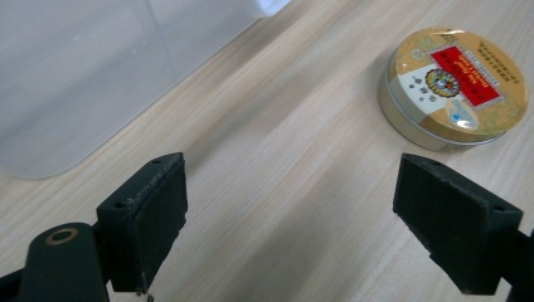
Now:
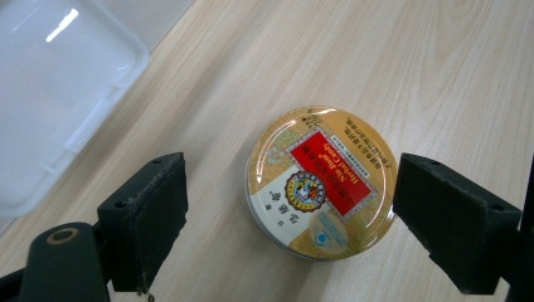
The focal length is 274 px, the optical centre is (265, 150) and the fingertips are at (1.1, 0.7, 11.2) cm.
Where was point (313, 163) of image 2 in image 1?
[450, 66]
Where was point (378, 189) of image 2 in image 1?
[506, 95]
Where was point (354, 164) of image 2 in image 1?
[485, 74]
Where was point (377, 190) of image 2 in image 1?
[505, 96]
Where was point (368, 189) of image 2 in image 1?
[497, 93]
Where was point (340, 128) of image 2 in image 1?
[474, 47]
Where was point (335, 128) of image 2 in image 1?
[469, 47]
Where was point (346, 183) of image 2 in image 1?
[478, 85]
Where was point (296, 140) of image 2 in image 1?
[436, 47]
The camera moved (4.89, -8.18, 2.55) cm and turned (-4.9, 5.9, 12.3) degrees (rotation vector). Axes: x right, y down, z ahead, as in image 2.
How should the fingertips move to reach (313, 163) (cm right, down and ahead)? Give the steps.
Same point in image 1: (450, 66)
Lens distortion: small
With the camera's turn undone = (450, 66) rotated by (4.9, -5.9, -12.3) degrees = (394, 11)
Parallax in y = 11 − 163 = -152 px
Pixels from centre = 11 − 150 = -139 px
Depth = (focal length × move down − pixels from centre × move ahead) ÷ parallax = (274 × (-8.18) − (-139) × 2.55) ÷ (-152) = (-2241.32 − (-354.45)) ÷ (-152) = -1886.87 ÷ (-152) = 12.4 cm
Right of the camera = (x − centre x) × depth ÷ focal length = (313 − 265) × 12.4 ÷ 274 = 2.2 cm
Down from the camera = (y − centre y) × depth ÷ focal length = (163 − 150) × 12.4 ÷ 274 = 0.6 cm
From the fingertips = (right, down, depth) − fingertips = (2.2, 0.6, 12.4) − (1.1, 0.7, 11.2) = (1.1, -0.1, 1.2) cm
Would closing now pinch that exact spot? maybe
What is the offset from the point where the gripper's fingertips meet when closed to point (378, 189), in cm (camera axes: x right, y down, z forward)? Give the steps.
Same point in image 1: (506, 95)
Lens distortion: small
With the camera's turn undone = (506, 95) rotated by (4.9, -5.9, -12.3) degrees = (448, 30)
Parallax in y = 30 − 189 = -159 px
Pixels from centre = 30 − 150 = -120 px
Depth = (focal length × move down − pixels from centre × move ahead) ÷ parallax = (274 × (-8.18) − (-120) × 2.55) ÷ (-159) = (-2241.32 − (-306)) ÷ (-159) = -1935.32 ÷ (-159) = 12.2 cm
Right of the camera = (x − centre x) × depth ÷ focal length = (378 − 265) × 12.2 ÷ 274 = 5.0 cm
Down from the camera = (y − centre y) × depth ÷ focal length = (189 − 150) × 12.2 ÷ 274 = 1.7 cm
From the fingertips = (right, down, depth) − fingertips = (5.0, 1.7, 12.2) − (1.1, 0.7, 11.2) = (3.9, 1.0, 1.0) cm
Would closing now pinch that exact spot? maybe
